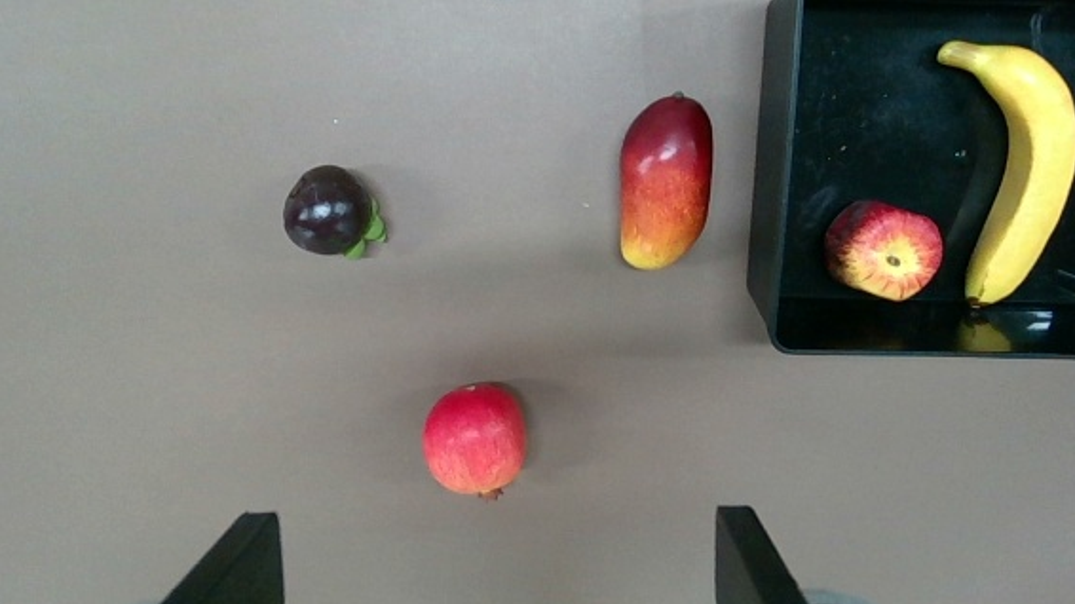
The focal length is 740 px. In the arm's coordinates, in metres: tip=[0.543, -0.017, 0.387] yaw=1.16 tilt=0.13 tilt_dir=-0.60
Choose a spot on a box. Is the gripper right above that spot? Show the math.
Box: at (783, 166)
Where the gripper would land: (547, 219)
Error right in the picture ≈ 0.146 m
Error up in the picture ≈ 0.045 m
Picture right, in the arm's axes = (cos(yaw), sin(yaw)) = (cos(1.16), sin(1.16)) = (0.399, 0.917)
Picture up, in the arm's axes = (-sin(yaw), cos(yaw)) = (-0.917, 0.399)
Move = error right * picture right + error up * picture up = 0.146 * (0.399, 0.917) + 0.045 * (-0.917, 0.399) = (0.017, 0.152) m
Target = tip + move = (0.543, -0.017) + (0.017, 0.152) = (0.560, 0.135) m
Length of the move = sqrt(0.017^2 + 0.152^2) = 0.153 m
Lined up (within 0.02 m)? 0.153 >= 0.02, so no
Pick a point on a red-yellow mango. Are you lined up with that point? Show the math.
Red-yellow mango: at (667, 181)
Where the gripper would land: (547, 219)
Error right in the picture ≈ 0.082 m
Error up in the picture ≈ 0.032 m
Picture right, in the arm's axes = (cos(yaw), sin(yaw)) = (cos(1.16), sin(1.16)) = (0.399, 0.917)
Picture up, in the arm's axes = (-sin(yaw), cos(yaw)) = (-0.917, 0.399)
Move = error right * picture right + error up * picture up = 0.082 * (0.399, 0.917) + 0.032 * (-0.917, 0.399) = (0.003, 0.088) m
Target = tip + move = (0.543, -0.017) + (0.003, 0.088) = (0.546, 0.071) m
Length of the move = sqrt(0.003^2 + 0.088^2) = 0.088 m
Lined up (within 0.02 m)? 0.088 >= 0.02, so no
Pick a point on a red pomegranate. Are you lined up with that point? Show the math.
Red pomegranate: at (475, 437)
Where the gripper would land: (547, 219)
Error right in the picture ≈ -0.051 m
Error up in the picture ≈ -0.140 m
Picture right, in the arm's axes = (cos(yaw), sin(yaw)) = (cos(1.16), sin(1.16)) = (0.399, 0.917)
Picture up, in the arm's axes = (-sin(yaw), cos(yaw)) = (-0.917, 0.399)
Move = error right * picture right + error up * picture up = -0.051 * (0.399, 0.917) + (-0.140) * (-0.917, 0.399) = (0.108, -0.103) m
Target = tip + move = (0.543, -0.017) + (0.108, -0.103) = (0.651, -0.120) m
Length of the move = sqrt(0.108^2 + (-0.103)^2) = 0.149 m
Lined up (within 0.02 m)? 0.149 >= 0.02, so no
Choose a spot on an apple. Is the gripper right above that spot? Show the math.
Apple: at (884, 249)
Where the gripper would land: (547, 219)
Error right in the picture ≈ 0.223 m
Error up in the picture ≈ -0.014 m
Picture right, in the arm's axes = (cos(yaw), sin(yaw)) = (cos(1.16), sin(1.16)) = (0.399, 0.917)
Picture up, in the arm's axes = (-sin(yaw), cos(yaw)) = (-0.917, 0.399)
Move = error right * picture right + error up * picture up = 0.223 * (0.399, 0.917) + (-0.014) * (-0.917, 0.399) = (0.102, 0.199) m
Target = tip + move = (0.543, -0.017) + (0.102, 0.199) = (0.645, 0.182) m
Length of the move = sqrt(0.102^2 + 0.199^2) = 0.224 m
Lined up (within 0.02 m)? 0.224 >= 0.02, so no
